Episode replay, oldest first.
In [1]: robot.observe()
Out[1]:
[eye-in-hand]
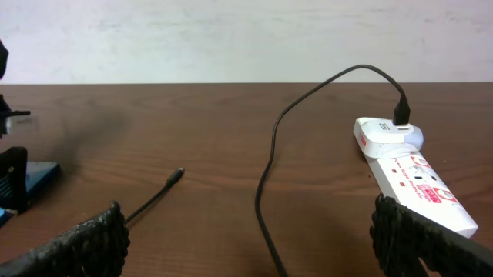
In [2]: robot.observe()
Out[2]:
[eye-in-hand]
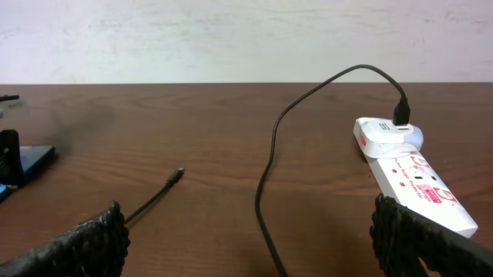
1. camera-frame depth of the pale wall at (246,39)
Close to 55.3 cm.
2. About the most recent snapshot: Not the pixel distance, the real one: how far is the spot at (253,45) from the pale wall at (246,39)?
Roughly 2.1 cm.
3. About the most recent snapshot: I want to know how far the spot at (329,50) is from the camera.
The camera is 55.1 cm from the spot at (329,50).
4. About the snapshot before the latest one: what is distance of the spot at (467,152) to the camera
Close to 35.3 cm.
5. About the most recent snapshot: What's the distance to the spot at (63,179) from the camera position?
I'd say 35.6 cm.
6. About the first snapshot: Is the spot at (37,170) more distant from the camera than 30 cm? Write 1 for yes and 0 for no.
1
